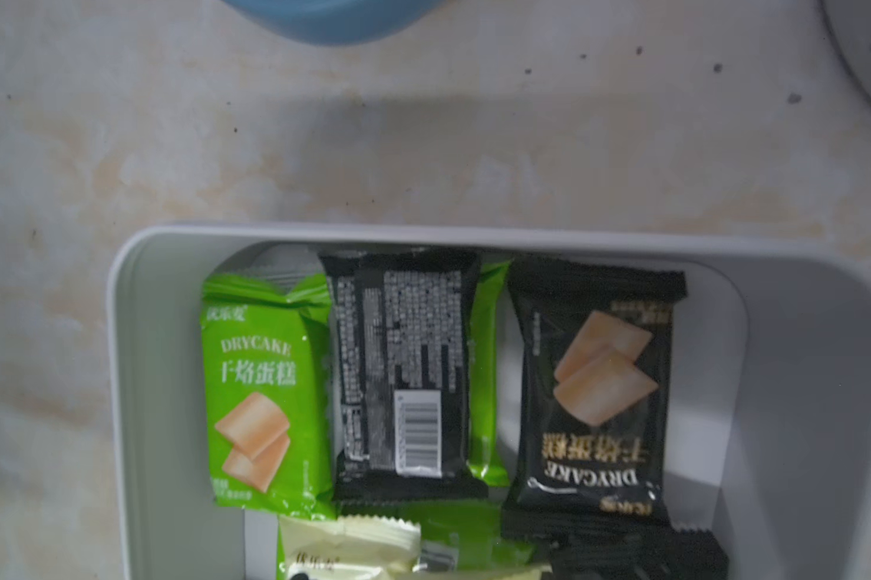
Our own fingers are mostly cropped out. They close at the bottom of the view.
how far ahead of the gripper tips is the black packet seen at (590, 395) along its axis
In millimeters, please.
43
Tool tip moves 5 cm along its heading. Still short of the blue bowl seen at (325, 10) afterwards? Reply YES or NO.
YES
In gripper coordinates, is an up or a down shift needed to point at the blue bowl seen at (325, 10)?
up
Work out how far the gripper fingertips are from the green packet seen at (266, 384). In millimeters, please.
78
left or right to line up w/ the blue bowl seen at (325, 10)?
left
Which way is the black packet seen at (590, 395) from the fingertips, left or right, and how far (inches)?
2 right
